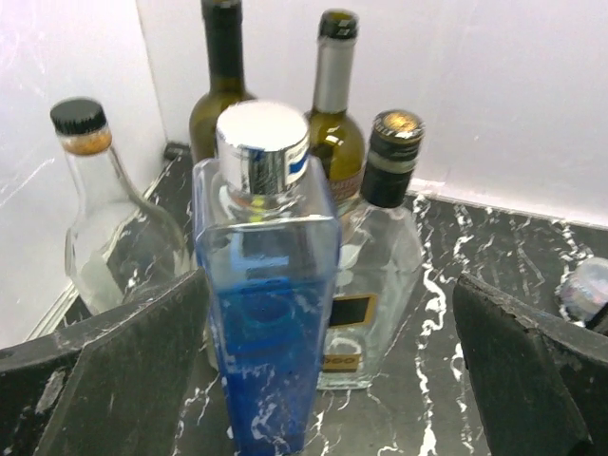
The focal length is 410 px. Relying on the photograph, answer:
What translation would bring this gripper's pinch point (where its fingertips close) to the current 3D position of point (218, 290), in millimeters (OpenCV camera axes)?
(-44, 7, 25)

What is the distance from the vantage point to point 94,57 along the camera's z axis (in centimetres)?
47.8

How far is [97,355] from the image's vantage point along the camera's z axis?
84 millimetres

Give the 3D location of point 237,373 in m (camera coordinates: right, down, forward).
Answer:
(-0.036, 0.079, 0.224)

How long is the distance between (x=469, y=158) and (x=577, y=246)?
0.649 feet

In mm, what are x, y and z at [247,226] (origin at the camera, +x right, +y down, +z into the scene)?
(-22, -1, 165)

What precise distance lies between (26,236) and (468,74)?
1.758 ft

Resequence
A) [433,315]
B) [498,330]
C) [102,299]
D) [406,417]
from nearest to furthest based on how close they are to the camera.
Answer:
1. [498,330]
2. [102,299]
3. [406,417]
4. [433,315]

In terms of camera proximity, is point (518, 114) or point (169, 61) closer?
point (518, 114)

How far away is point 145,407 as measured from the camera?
0.342ft

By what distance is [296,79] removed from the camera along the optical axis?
563 mm

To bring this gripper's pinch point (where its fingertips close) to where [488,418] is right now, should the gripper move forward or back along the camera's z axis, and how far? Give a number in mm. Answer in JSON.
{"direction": "back", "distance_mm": 37}

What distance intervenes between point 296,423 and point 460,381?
0.201 meters

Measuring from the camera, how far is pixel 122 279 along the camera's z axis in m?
0.324

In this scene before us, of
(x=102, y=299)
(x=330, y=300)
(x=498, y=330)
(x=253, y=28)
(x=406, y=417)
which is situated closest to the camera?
(x=498, y=330)

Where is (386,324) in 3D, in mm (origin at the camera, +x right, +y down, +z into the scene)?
(64, 75, 314)

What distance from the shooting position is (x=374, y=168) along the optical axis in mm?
233

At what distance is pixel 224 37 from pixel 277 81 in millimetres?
267

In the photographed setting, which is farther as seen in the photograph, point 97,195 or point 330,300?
point 97,195

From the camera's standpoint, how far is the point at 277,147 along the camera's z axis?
0.145 metres

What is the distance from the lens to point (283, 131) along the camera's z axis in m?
0.151

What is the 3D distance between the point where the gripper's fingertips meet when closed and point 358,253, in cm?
11.9

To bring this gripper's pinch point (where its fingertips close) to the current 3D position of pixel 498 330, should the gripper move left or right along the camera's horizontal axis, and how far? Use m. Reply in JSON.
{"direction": "right", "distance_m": 0.043}

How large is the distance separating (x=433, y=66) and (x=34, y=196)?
18.80 inches

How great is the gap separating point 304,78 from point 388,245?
0.371m

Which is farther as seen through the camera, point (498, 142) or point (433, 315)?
point (498, 142)

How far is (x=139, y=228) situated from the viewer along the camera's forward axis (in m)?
0.318
